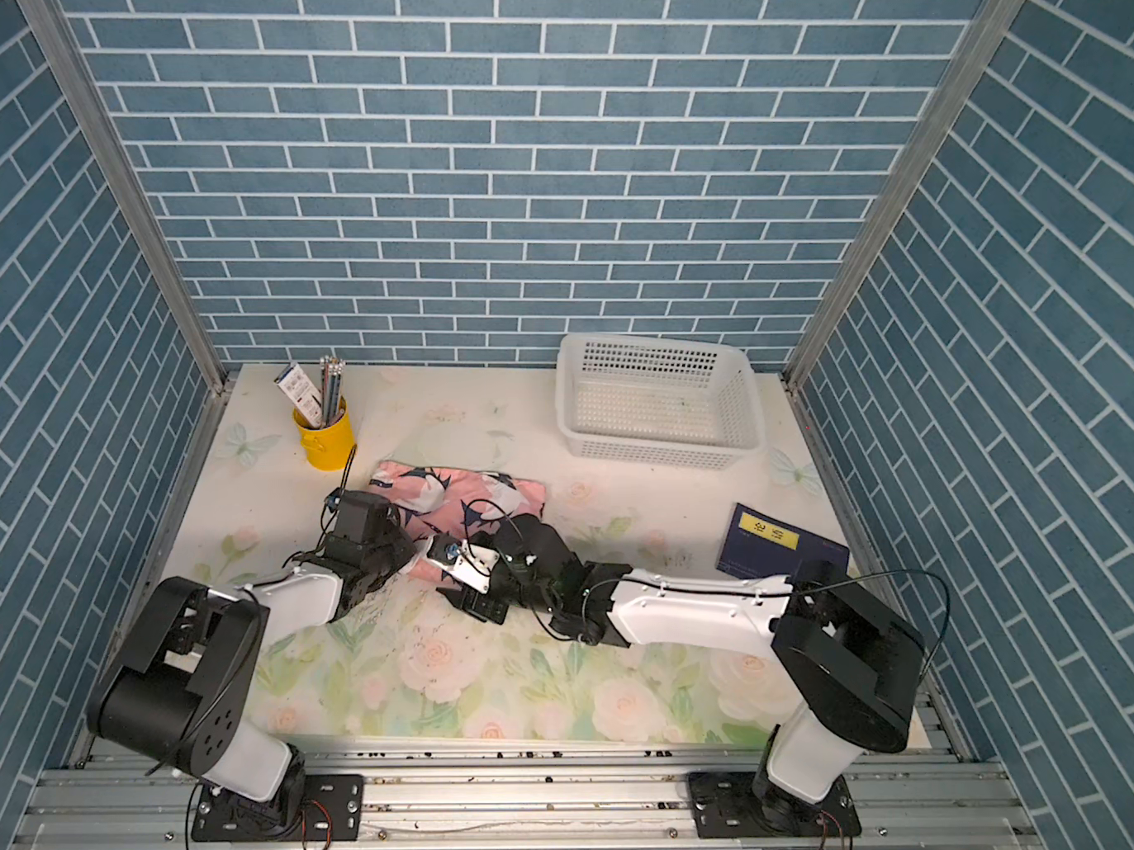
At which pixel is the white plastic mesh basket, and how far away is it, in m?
(645, 402), 1.190 m
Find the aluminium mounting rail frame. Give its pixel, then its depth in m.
(469, 800), 0.766 m
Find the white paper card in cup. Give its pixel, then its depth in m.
(291, 380), 0.984 m
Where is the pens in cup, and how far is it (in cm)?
(330, 370), 99.6 cm
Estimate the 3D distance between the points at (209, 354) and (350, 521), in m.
0.653
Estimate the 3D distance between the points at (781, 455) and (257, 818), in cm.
99.3
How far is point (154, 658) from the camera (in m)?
0.463
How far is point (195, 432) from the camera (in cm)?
119.5
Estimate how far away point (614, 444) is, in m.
1.028
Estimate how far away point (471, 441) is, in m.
1.136
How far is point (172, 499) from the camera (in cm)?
110.0
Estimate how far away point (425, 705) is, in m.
0.833
